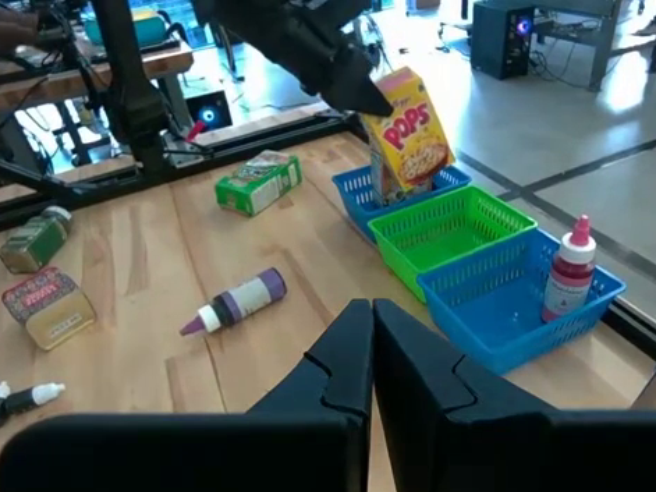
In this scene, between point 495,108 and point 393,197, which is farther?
point 495,108

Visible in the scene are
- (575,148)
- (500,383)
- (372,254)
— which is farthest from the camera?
(575,148)

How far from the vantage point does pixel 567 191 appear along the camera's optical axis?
2.10 metres

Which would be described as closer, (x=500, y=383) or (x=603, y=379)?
(x=500, y=383)

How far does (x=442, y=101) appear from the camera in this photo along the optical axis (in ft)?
10.46

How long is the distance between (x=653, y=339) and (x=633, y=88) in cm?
330.0

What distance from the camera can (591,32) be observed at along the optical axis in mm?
3020

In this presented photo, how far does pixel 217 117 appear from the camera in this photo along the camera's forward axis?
8.117ft

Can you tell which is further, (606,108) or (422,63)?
(422,63)

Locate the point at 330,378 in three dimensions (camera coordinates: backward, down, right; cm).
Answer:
(-6.7, 2.0, 0.0)

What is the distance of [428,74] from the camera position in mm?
3693

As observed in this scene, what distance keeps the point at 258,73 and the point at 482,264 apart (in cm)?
373.2

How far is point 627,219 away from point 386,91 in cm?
185.0

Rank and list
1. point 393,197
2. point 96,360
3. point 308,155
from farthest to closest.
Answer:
point 308,155, point 393,197, point 96,360

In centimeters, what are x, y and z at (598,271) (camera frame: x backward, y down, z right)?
(-39.6, 2.2, 24.0)

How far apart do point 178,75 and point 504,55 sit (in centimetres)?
259.5

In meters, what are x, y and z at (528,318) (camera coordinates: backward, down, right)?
(-0.444, 0.072, 0.199)

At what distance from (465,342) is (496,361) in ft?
0.11

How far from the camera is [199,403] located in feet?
1.37

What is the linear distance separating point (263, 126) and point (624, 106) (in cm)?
275.6

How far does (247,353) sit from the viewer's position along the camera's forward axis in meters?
0.46

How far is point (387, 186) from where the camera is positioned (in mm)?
591

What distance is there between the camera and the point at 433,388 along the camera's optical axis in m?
0.06
